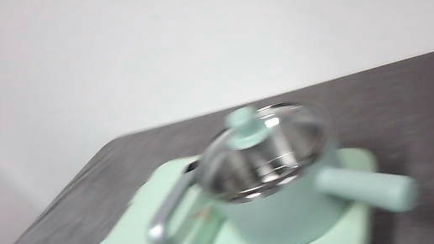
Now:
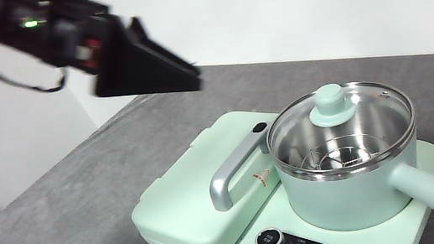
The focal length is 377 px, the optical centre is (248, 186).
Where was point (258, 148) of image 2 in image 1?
[194, 188]
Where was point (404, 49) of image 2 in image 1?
[322, 76]
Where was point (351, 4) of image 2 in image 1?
[264, 45]
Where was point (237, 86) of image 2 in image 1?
[177, 141]
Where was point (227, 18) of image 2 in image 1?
[155, 80]
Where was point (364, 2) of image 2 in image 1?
[275, 42]
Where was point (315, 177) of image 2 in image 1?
[249, 197]
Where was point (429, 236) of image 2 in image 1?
[377, 236]
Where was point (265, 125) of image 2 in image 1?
[195, 164]
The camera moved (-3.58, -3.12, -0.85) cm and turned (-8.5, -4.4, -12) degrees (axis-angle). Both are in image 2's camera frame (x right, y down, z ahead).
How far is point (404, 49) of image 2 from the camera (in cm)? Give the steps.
Match in image 1: (322, 76)
Lens distortion: small
With the camera's turn undone = (322, 76) rotated by (8.5, 4.4, 12) degrees = (387, 32)
Parallax in x = 387 − 404 = -17 px
Pixels from centre = 387 − 248 = 139 px
Depth = (focal length × move right − pixels from centre × move ahead) / parallax = (377 × (-3.58) − 139 × (-0.85)) / (-17) = (-1349.66 − (-118.15)) / (-17) = -1231.51 / (-17) = 72.4 cm
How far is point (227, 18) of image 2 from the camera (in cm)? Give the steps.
Match in image 1: (155, 80)
Lens distortion: small
With the camera's turn undone = (155, 80) rotated by (8.5, 4.4, 12) degrees = (212, 4)
Parallax in x = 212 − 227 = -15 px
Pixels from centre = 212 − 248 = -36 px
Depth = (focal length × move right − pixels from centre × move ahead) / parallax = (377 × (-3.58) − (-36) × (-0.85)) / (-15) = (-1349.66 − 30.6) / (-15) = -1380.26 / (-15) = 92.0 cm
